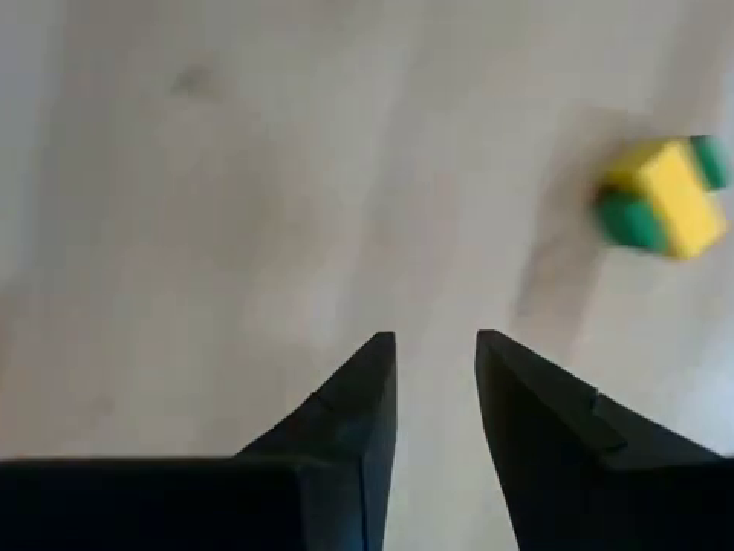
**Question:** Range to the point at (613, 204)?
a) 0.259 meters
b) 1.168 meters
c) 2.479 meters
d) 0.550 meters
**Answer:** a

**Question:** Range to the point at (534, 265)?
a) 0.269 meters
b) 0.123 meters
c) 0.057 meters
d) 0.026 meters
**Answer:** a

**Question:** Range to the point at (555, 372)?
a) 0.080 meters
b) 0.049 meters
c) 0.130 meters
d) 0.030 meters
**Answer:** a

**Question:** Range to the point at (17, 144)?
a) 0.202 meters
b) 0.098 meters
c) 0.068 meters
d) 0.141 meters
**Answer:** a

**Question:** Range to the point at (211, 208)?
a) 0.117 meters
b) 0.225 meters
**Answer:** b

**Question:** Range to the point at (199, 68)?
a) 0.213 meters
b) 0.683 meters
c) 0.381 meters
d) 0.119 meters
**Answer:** a

